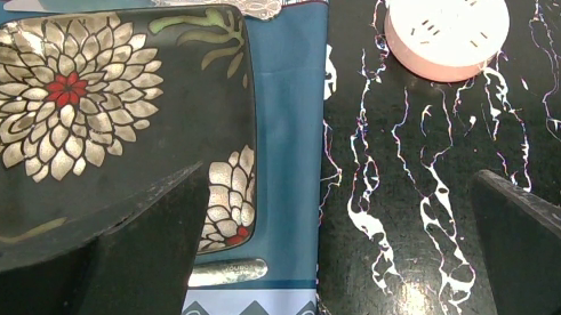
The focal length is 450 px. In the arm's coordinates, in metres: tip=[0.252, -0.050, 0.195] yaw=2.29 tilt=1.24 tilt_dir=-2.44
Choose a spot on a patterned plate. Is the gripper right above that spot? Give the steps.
Patterned plate: pixel (95, 114)
Spot straight below the gripper: (328, 238)
Error right in the image ≈ -0.178 m
Error up in the image ≈ 0.087 m
Image right, in the arm's axes = (cos(yaw), sin(yaw)) = (cos(2.29), sin(2.29)) = (-0.659, 0.752)
Image up, in the arm's axes = (-sin(yaw), cos(yaw)) = (-0.752, -0.659)
Move = error right × image right + error up × image up = -0.178 × (-0.659, 0.752) + 0.087 × (-0.752, -0.659) = (0.052, -0.191) m
Goal = tip + move = (0.252, -0.050) + (0.052, -0.191) = (0.304, -0.241) m
Length of the move = √(0.052² + (-0.191)²) = 0.198 m
Lined up (within 0.02 m)? 0.198 ≥ 0.02, so no
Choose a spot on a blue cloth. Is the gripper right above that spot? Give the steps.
Blue cloth: pixel (289, 183)
Spot straight below the gripper: (328, 238)
Error right in the image ≈ -0.029 m
Error up in the image ≈ 0.038 m
Image right, in the arm's axes = (cos(yaw), sin(yaw)) = (cos(2.29), sin(2.29)) = (-0.659, 0.752)
Image up, in the arm's axes = (-sin(yaw), cos(yaw)) = (-0.752, -0.659)
Move = error right × image right + error up × image up = -0.029 × (-0.659, 0.752) + 0.038 × (-0.752, -0.659) = (-0.009, -0.047) m
Goal = tip + move = (0.252, -0.050) + (-0.009, -0.047) = (0.243, -0.097) m
Length of the move = √((-0.009)² + (-0.047)²) = 0.048 m
Lined up (within 0.02 m)? 0.048 ≥ 0.02, so no
